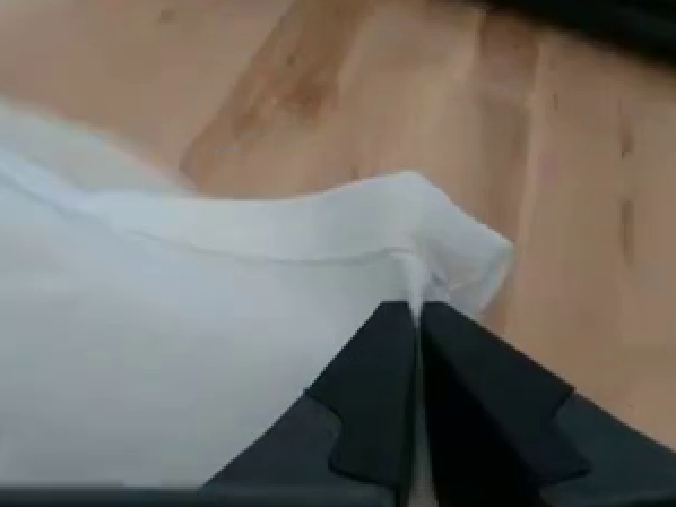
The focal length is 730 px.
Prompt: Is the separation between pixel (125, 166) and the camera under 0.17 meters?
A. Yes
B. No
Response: B

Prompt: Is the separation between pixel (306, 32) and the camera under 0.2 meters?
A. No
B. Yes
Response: A

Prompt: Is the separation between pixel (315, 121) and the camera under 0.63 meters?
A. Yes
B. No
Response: A

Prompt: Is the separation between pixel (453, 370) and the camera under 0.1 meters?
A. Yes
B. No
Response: A

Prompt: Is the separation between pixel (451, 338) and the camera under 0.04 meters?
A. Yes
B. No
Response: B

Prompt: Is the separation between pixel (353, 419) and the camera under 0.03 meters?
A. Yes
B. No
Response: B

